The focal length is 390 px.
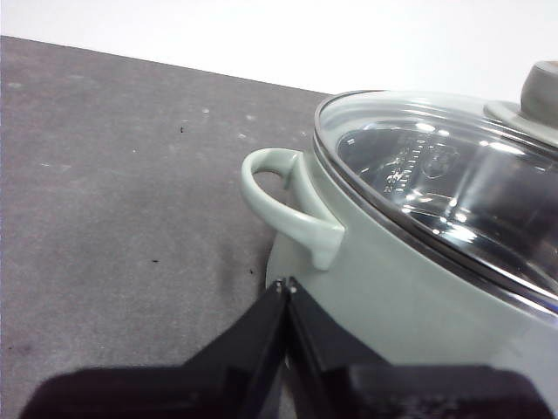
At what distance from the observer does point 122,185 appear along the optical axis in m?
0.38

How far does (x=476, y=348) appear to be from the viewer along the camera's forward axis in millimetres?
147

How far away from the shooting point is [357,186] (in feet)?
0.54

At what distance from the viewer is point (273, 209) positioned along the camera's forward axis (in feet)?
0.57

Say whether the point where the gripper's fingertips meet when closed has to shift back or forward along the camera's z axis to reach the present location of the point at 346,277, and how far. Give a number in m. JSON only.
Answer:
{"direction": "forward", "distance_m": 0.043}

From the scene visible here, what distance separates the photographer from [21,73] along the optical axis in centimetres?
53.4

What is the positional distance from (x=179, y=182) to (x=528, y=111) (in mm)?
307

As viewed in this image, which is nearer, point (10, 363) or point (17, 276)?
point (10, 363)

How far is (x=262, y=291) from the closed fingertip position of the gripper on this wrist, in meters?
0.18

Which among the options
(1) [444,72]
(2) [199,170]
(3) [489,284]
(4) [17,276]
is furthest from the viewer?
(1) [444,72]

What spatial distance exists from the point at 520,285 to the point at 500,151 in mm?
206

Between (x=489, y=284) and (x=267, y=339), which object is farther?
(x=489, y=284)

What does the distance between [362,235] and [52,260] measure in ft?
0.76

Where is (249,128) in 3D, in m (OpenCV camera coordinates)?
(-0.050, -0.115, 0.558)

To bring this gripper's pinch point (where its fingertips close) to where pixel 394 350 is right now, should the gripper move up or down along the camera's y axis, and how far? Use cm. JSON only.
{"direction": "down", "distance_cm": 3.3}

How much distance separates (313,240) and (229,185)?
0.26 m

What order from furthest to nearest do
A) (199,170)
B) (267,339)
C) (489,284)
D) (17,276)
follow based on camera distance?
(199,170)
(17,276)
(489,284)
(267,339)

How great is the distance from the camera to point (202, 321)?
0.27 meters

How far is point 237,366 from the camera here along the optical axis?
0.08 m

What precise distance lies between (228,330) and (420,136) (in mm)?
249

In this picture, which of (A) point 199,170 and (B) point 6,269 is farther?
(A) point 199,170

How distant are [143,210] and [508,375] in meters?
0.34

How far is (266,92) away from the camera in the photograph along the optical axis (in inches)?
27.98

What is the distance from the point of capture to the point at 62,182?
36.1 cm

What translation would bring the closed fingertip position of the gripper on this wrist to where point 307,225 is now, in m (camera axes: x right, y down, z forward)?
(0.010, -0.020, 0.040)

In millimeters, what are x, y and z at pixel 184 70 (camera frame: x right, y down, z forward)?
(-179, -248, 705)

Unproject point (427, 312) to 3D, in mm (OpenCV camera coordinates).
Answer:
(55, 39, 153)
